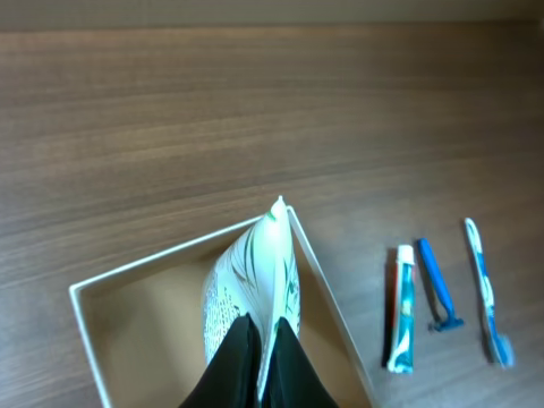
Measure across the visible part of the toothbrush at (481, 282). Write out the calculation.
Actual span ≈ 18.5 cm
Endpoints: (464, 223), (506, 367)
Span in pixels = √((506 - 464)² + (367 - 223)²) = 150 px
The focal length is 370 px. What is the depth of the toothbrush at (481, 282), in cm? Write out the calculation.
Depth = focal length × actual span / span in pixels = 370 × 18.5 / 150 = 45.6 cm
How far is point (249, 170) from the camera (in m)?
0.44
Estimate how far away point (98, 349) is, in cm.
33.7
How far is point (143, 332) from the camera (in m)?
0.35
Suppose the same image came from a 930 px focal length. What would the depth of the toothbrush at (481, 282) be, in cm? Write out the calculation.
Depth = focal length × actual span / span in pixels = 930 × 18.5 / 150 = 114.7 cm
